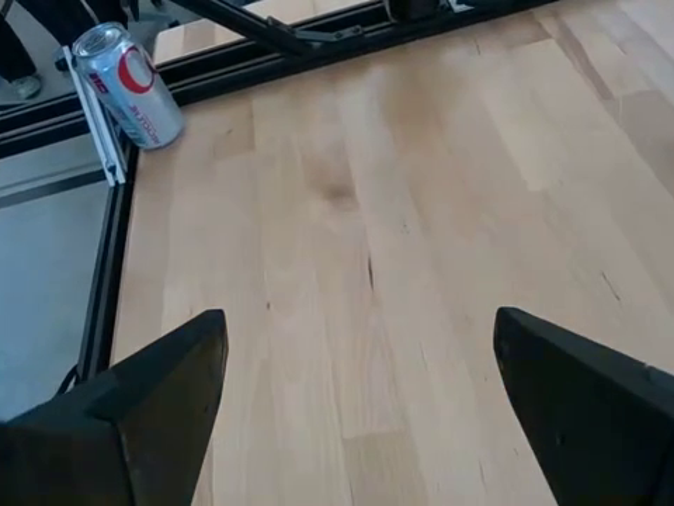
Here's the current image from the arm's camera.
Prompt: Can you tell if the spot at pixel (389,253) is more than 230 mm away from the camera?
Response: Yes.

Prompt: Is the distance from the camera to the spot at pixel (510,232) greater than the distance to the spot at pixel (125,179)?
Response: No.

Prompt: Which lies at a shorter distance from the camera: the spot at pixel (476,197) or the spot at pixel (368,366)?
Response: The spot at pixel (368,366) is closer.

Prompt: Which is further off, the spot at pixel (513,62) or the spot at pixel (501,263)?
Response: Looks like the spot at pixel (513,62).

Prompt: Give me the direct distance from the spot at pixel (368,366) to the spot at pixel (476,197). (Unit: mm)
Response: That's roughly 173 mm.

